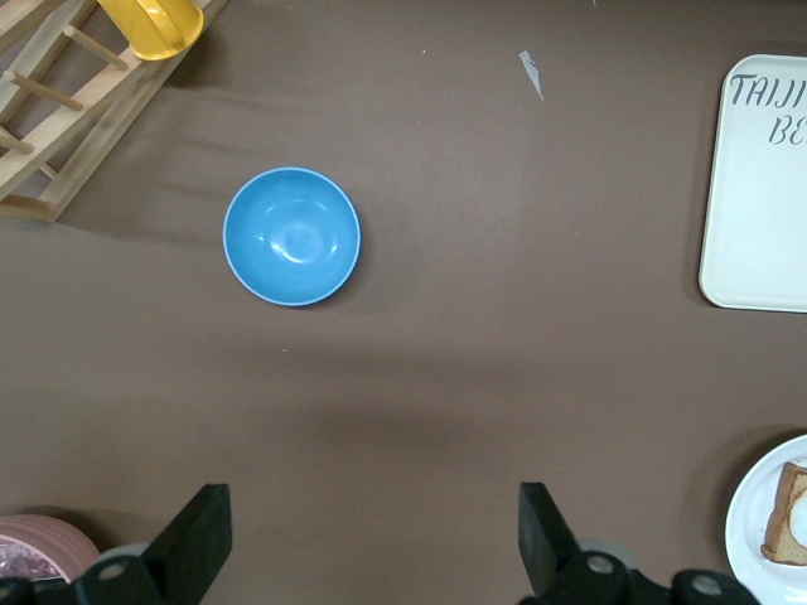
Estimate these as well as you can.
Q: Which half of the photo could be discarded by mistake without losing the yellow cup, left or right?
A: Right
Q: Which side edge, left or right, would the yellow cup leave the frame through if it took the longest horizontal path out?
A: Right
